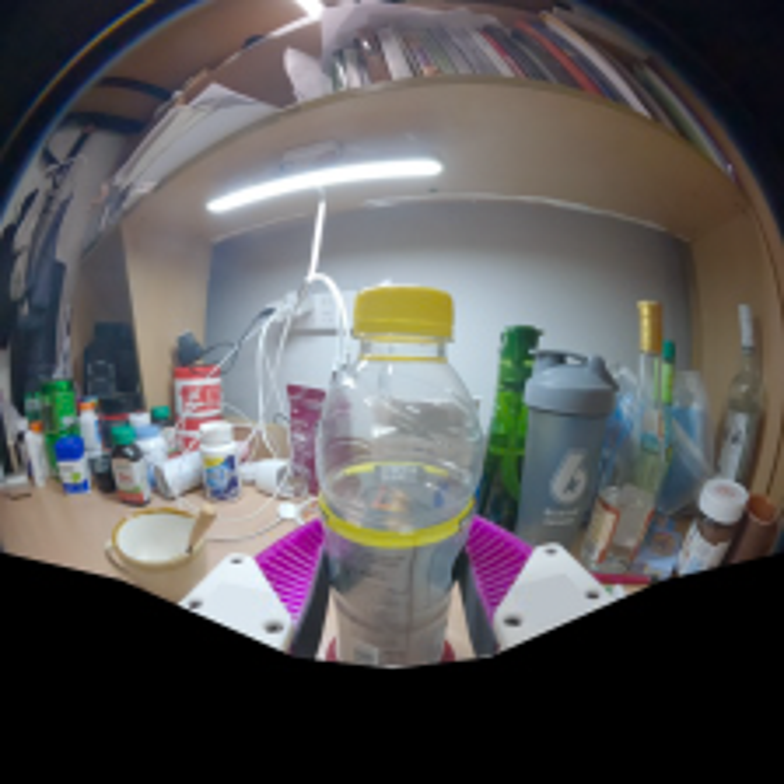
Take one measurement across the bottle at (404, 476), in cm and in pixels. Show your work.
Actual size ≈ 4.9 cm
Edge pixels: (320, 476), (477, 476)
Size in pixels = 477 − 320 = 157 px
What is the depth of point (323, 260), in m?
0.599
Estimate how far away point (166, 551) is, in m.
0.194
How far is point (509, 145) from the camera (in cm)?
23.5
